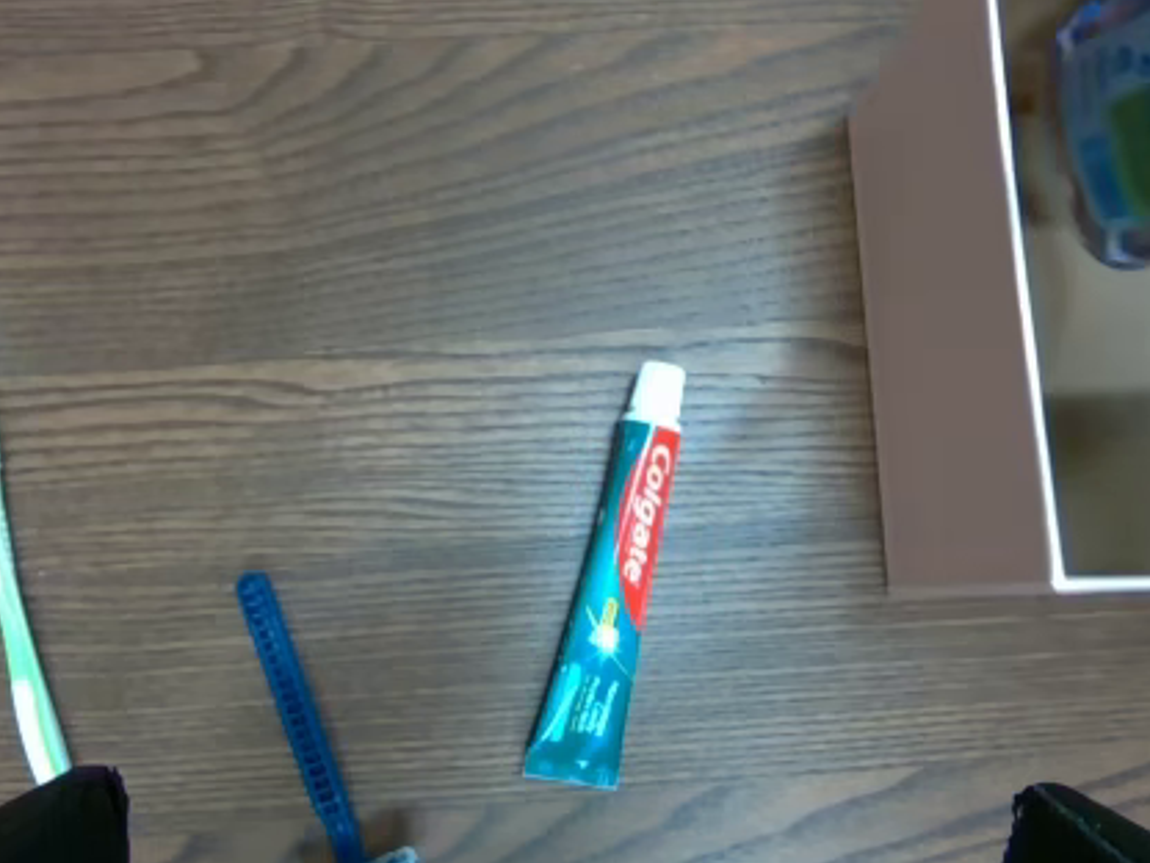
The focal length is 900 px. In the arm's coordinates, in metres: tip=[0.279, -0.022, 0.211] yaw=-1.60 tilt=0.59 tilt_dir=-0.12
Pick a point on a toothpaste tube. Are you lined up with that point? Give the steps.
Toothpaste tube: pixel (579, 731)
Where the gripper would land: (531, 677)
Error right in the picture ≈ 0.016 m
Error up in the picture ≈ -0.017 m
Picture right, in the arm's axes = (cos(yaw), sin(yaw)) = (cos(-1.60), sin(-1.60)) = (-0.029, -1.000)
Picture up, in the arm's axes = (-sin(yaw), cos(yaw)) = (1.000, -0.029)
Move = error right · picture right + error up · picture up = 0.016 · (-0.029, -1.000) + (-0.017) · (1.000, -0.029) = (-0.017, -0.016) m
Goal = tip + move = (0.279, -0.022) + (-0.017, -0.016) = (0.262, -0.038) m
Length of the move = √((-0.017)² + (-0.016)²) = 0.023 m
Lined up (within 0.02 m)? 0.023 ≥ 0.02, so no
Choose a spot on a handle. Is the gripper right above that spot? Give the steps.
Handle: pixel (258, 604)
Where the gripper would land: (531, 677)
Error right in the picture ≈ -0.092 m
Error up in the picture ≈ 0.024 m
Picture right, in the arm's axes = (cos(yaw), sin(yaw)) = (cos(-1.60), sin(-1.60)) = (-0.029, -1.000)
Picture up, in the arm's axes = (-sin(yaw), cos(yaw)) = (1.000, -0.029)
Move = error right · picture right + error up · picture up = -0.092 · (-0.029, -1.000) + 0.024 · (1.000, -0.029) = (0.027, 0.091) m
Goal = tip + move = (0.279, -0.022) + (0.027, 0.091) = (0.306, 0.069) m
Length of the move = √(0.027² + 0.091²) = 0.095 m
Lined up (within 0.02 m)? 0.095 ≥ 0.02, so no
